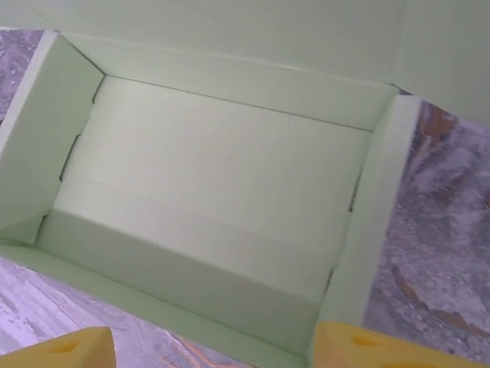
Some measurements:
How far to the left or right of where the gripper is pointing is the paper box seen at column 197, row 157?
0.6 centimetres to the left.
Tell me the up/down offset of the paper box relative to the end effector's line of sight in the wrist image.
0.6 centimetres up.
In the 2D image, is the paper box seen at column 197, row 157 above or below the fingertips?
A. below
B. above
B.
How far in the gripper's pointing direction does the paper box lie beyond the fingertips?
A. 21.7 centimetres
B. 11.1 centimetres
B.
